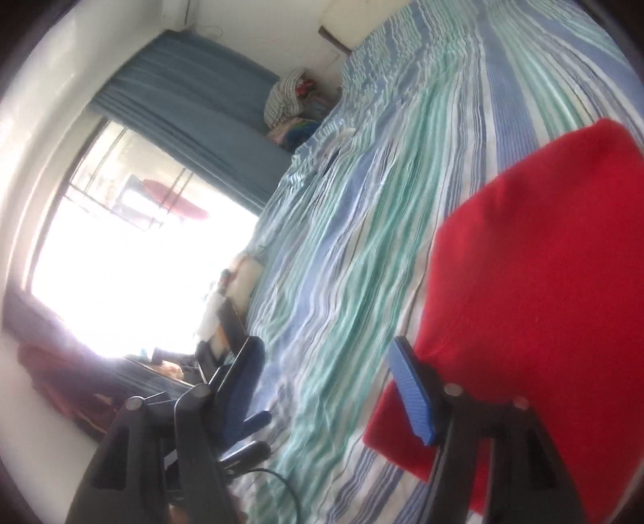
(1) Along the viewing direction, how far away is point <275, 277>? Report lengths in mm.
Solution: Approximately 500 millimeters.
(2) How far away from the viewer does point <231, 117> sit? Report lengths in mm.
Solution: About 1495 millimeters.
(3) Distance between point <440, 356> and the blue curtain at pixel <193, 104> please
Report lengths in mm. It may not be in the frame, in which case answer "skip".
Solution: 2105 millimeters
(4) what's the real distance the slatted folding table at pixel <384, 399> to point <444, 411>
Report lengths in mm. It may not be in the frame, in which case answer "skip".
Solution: skip
